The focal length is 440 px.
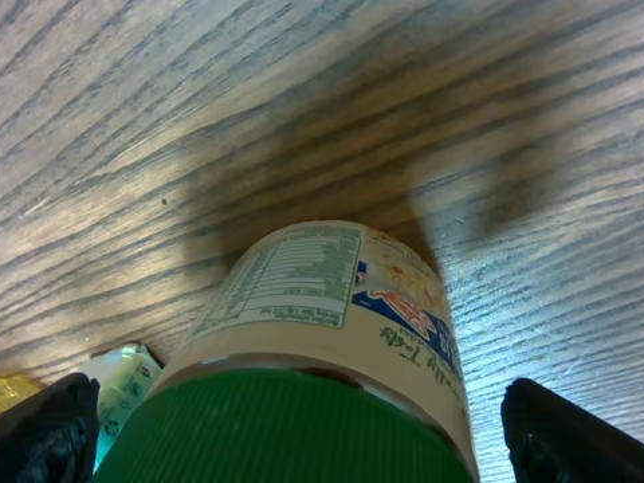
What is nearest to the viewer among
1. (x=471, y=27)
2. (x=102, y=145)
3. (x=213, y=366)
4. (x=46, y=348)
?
(x=213, y=366)

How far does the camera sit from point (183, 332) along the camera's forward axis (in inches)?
5.86

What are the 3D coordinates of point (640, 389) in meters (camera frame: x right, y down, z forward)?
(0.095, 0.044, 0.130)

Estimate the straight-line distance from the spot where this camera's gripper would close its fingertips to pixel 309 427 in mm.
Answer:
35

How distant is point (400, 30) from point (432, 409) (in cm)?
8.1

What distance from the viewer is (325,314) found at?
81 millimetres

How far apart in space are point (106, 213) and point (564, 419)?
12.9 centimetres

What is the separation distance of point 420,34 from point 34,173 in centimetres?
11.8

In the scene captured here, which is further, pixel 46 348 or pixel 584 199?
pixel 46 348

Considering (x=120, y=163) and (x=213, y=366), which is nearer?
(x=213, y=366)

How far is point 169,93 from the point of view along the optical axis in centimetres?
11.3

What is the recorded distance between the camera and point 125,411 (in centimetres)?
13.2

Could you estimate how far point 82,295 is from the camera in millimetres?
149

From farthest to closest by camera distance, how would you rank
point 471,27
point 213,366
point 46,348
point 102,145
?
point 46,348 → point 102,145 → point 471,27 → point 213,366

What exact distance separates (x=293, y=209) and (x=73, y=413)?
2.78 inches

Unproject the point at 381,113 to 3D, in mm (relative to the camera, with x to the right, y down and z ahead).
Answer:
(15, -32, 107)

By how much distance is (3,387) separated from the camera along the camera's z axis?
168mm

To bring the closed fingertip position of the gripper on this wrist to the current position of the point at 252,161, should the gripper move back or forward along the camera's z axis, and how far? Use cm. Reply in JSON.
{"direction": "forward", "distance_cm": 2.3}

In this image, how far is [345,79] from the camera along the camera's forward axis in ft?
0.346

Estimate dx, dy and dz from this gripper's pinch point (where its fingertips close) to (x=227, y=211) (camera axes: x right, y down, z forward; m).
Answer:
(-0.025, -0.043, 0.031)

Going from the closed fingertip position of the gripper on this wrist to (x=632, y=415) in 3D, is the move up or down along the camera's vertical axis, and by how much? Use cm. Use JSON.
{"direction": "down", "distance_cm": 1.9}

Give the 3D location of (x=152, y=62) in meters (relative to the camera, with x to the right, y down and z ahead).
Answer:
(-0.044, -0.046, 0.110)

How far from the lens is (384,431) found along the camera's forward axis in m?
0.064

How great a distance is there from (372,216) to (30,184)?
106 mm

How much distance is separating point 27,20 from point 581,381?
186 millimetres

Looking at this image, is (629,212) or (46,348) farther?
(46,348)

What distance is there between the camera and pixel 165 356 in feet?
0.508
